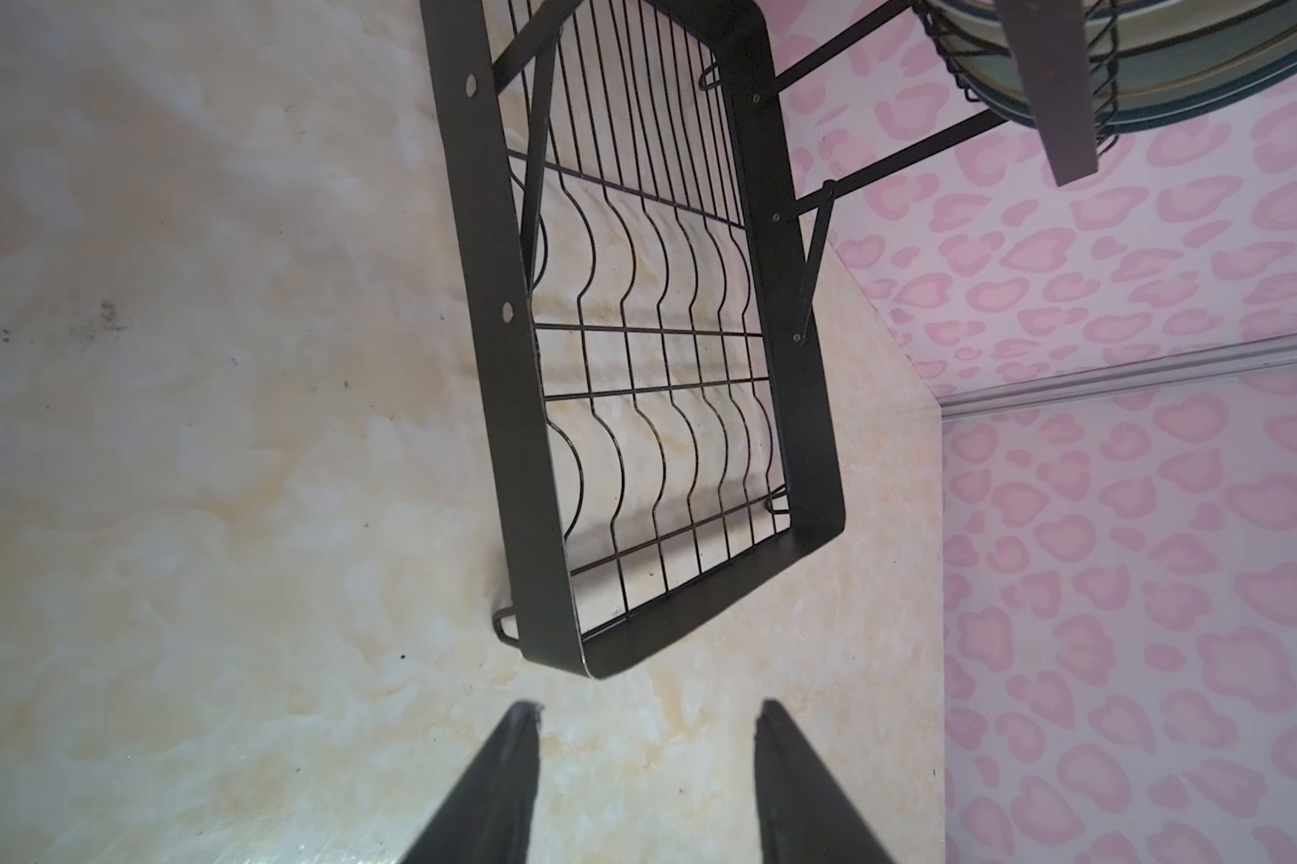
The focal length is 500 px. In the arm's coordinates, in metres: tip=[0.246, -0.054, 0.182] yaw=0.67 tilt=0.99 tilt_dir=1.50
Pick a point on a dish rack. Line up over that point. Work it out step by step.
Dish rack: at (515, 387)
Spot straight below the gripper: (357, 630)
Gap right in the picture: about 0.036 m
Gap up in the picture: about 0.097 m
Picture right, in the arm's axes = (cos(yaw), sin(yaw)) = (cos(0.67), sin(0.67)) = (0.784, 0.621)
Picture up, in the arm's axes = (-sin(yaw), cos(yaw)) = (-0.621, 0.784)
Move = gap right * picture right + gap up * picture up = 0.036 * (0.784, 0.621) + 0.097 * (-0.621, 0.784) = (-0.032, 0.098) m
New position = tip + move = (0.246, -0.054) + (-0.032, 0.098) = (0.214, 0.044) m
Distance to move = sqrt((-0.032)^2 + 0.098^2) = 0.103 m
Lined up to begin with (within 0.02 m)? 0.103 >= 0.02, so no
